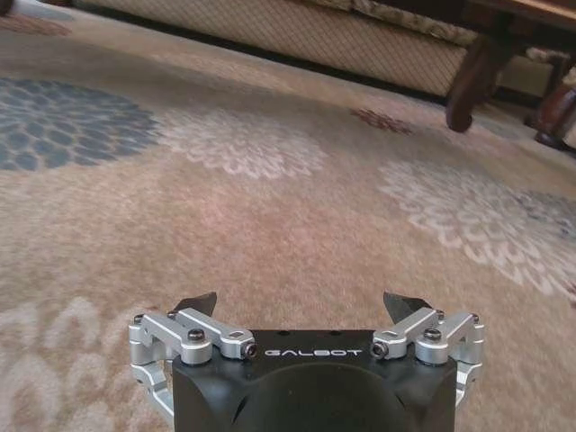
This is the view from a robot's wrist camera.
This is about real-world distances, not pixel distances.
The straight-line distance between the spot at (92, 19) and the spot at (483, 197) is 54.7 inches.
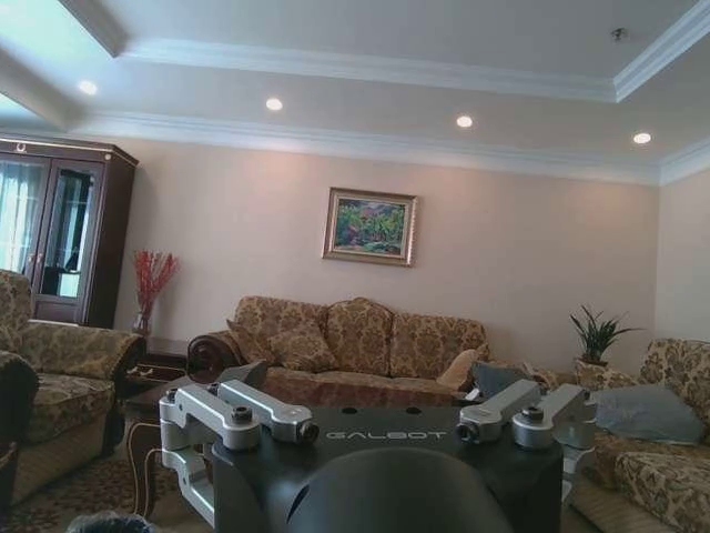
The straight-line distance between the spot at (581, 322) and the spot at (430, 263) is 55.4 inches.
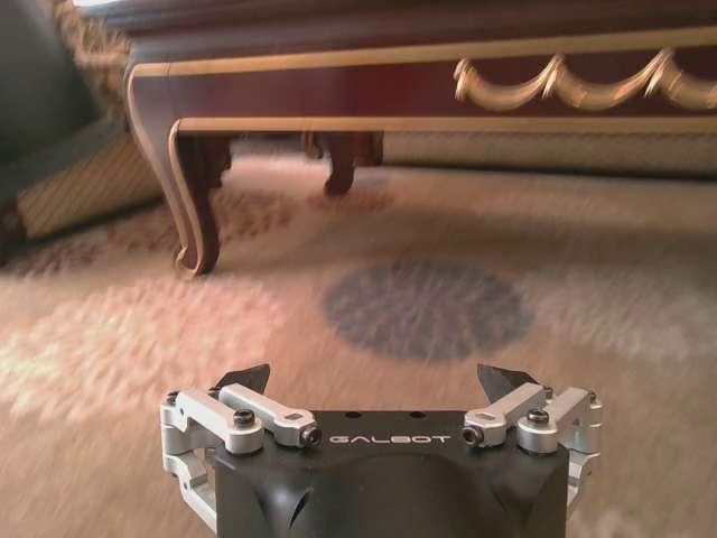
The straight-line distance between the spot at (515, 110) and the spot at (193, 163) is 23.1 inches.
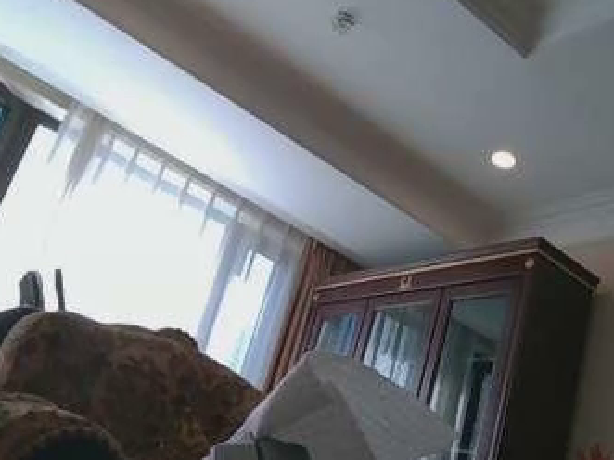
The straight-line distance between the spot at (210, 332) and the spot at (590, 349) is 75.0 inches.
